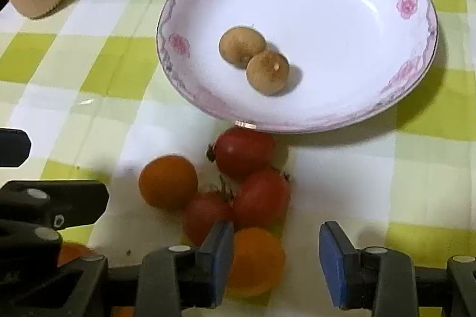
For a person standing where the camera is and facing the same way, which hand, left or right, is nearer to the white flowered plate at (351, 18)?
right
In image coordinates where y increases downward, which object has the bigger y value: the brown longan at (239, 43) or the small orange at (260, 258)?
the small orange
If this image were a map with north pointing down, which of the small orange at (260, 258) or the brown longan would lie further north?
the small orange
